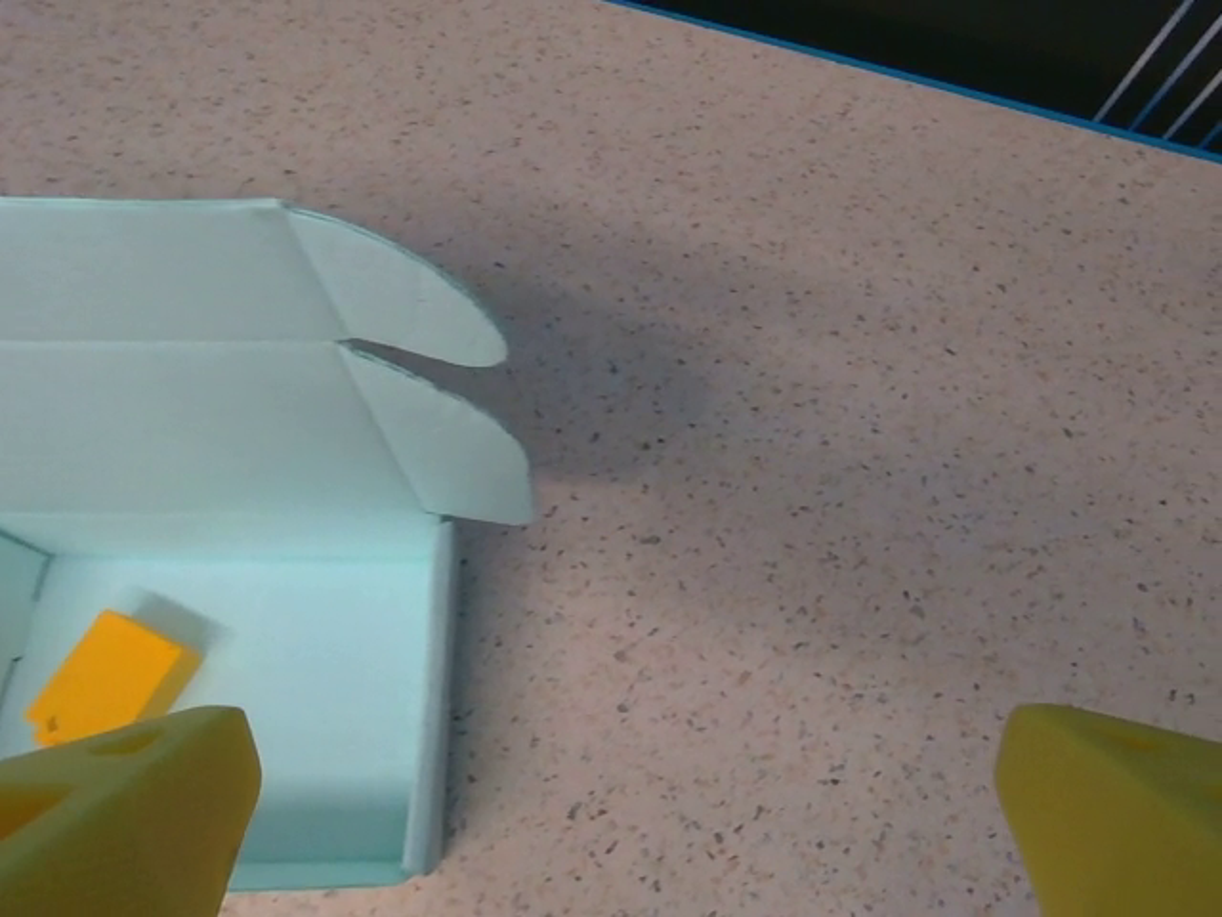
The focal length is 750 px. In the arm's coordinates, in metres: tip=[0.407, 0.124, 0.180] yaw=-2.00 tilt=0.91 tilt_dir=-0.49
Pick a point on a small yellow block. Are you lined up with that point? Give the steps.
Small yellow block: at (125, 673)
Spot straight below the gripper: (586, 793)
Error right in the picture ≈ -0.147 m
Error up in the picture ≈ 0.034 m
Picture right, in the arm's axes = (cos(yaw), sin(yaw)) = (cos(-2.00), sin(-2.00)) = (-0.416, -0.909)
Picture up, in the arm's axes = (-sin(yaw), cos(yaw)) = (0.909, -0.416)
Move = error right · picture right + error up · picture up = -0.147 · (-0.416, -0.909) + 0.034 · (0.909, -0.416) = (0.092, 0.119) m
New position = tip + move = (0.407, 0.124) + (0.092, 0.119) = (0.499, 0.243) m
Distance to move = √(0.092² + 0.119²) = 0.150 m
Lined up (within 0.02 m)? 0.150 ≥ 0.02, so no
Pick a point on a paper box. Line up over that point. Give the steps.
Paper box: at (222, 472)
Spot straight below the gripper: (586, 793)
Error right in the picture ≈ -0.102 m
Error up in the picture ≈ 0.078 m
Picture right, in the arm's axes = (cos(yaw), sin(yaw)) = (cos(-2.00), sin(-2.00)) = (-0.416, -0.909)
Picture up, in the arm's axes = (-sin(yaw), cos(yaw)) = (0.909, -0.416)
Move = error right · picture right + error up · picture up = -0.102 · (-0.416, -0.909) + 0.078 · (0.909, -0.416) = (0.113, 0.060) m
New position = tip + move = (0.407, 0.124) + (0.113, 0.060) = (0.520, 0.184) m
Distance to move = √(0.113² + 0.060²) = 0.128 m
Lined up before the move (within 0.02 m)? 0.128 ≥ 0.02, so no
